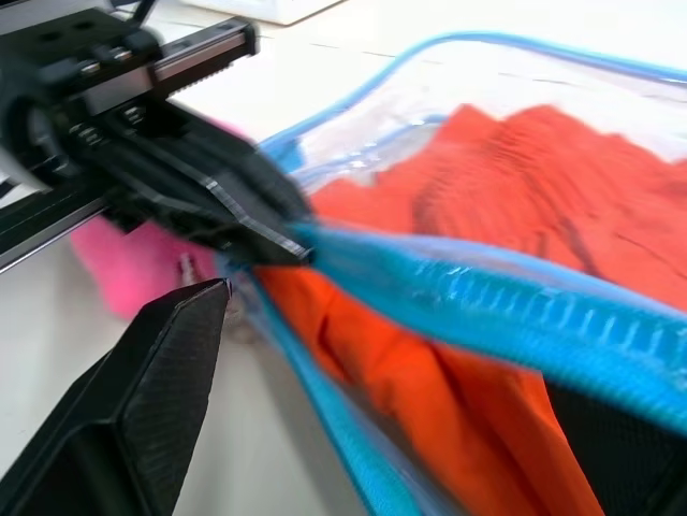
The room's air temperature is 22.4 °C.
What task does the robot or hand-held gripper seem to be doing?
Opening or closing a zippered bag
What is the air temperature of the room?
The room's air temperature is 22.4 °C.
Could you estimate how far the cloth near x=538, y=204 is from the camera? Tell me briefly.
176 millimetres from the camera.
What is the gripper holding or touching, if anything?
It is touching the blue zippered edge of a clear bag.
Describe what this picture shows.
A black gripper is at the blue zippered edge of a clear bag with orange-red fabric inside, on a pale surface with a fuzzy pink item behind it.
